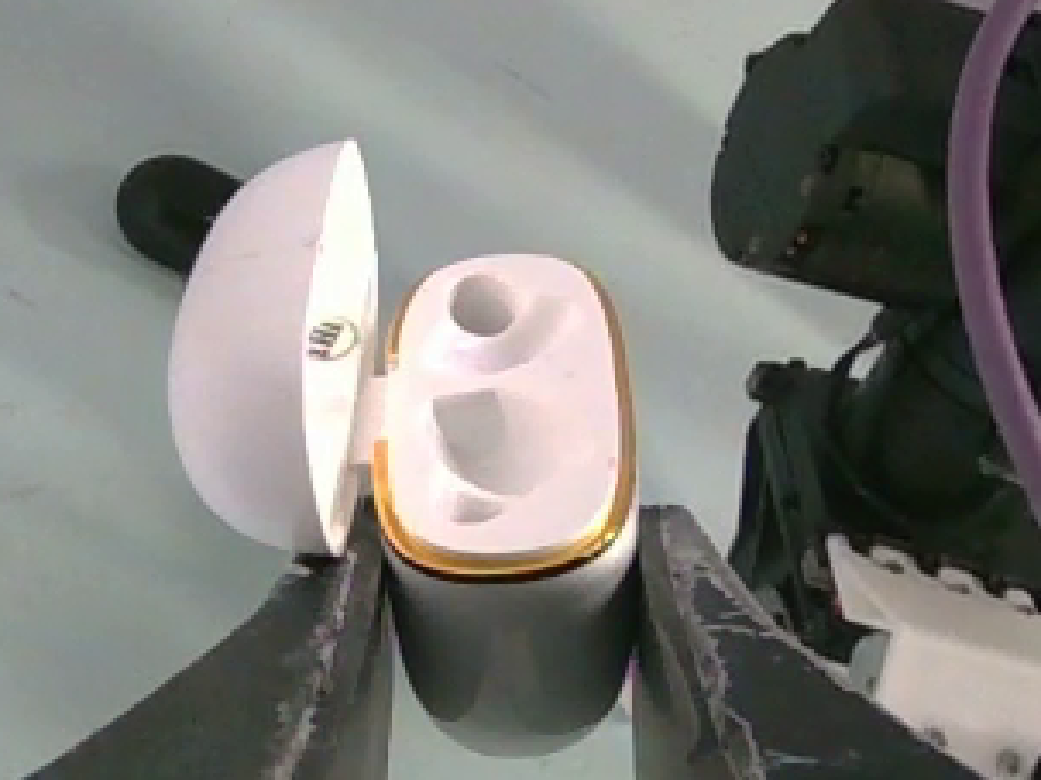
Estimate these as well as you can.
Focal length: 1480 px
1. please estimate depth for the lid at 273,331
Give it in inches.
Roughly 4.9 in.
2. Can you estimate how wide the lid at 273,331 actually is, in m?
Roughly 0.018 m.
